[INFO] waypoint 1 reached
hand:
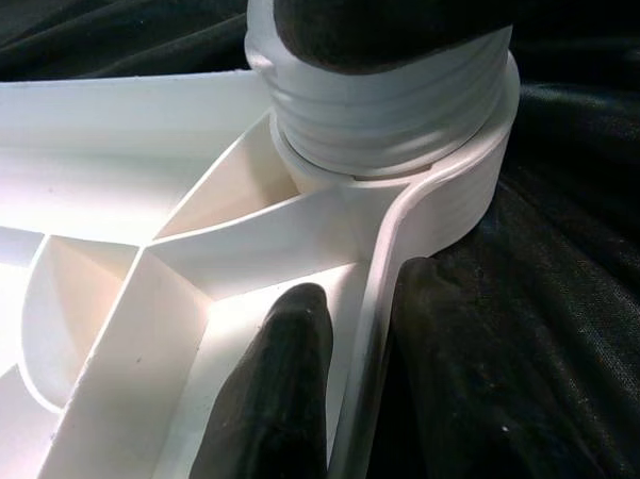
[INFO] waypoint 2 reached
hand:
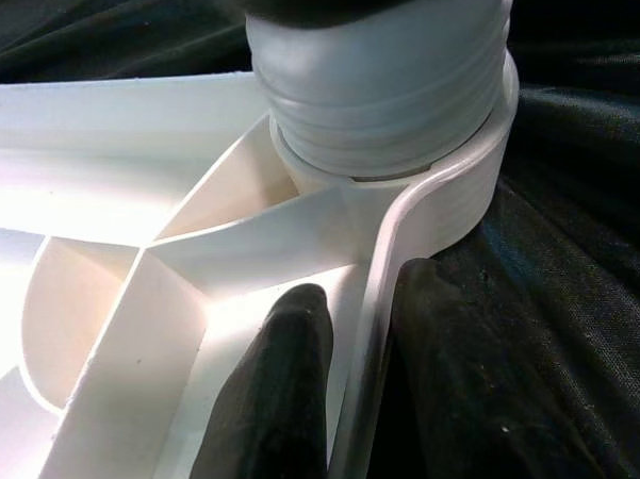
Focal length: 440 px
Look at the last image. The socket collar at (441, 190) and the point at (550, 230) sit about 40 millimetres from each other.
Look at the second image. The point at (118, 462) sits 115 millimetres from the camera.
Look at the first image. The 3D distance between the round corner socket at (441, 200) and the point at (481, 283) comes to 32 millimetres.
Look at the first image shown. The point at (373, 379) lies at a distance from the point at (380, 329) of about 9 millimetres.
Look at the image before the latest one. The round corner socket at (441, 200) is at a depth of 97 millimetres.
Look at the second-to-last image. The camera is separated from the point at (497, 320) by 108 millimetres.
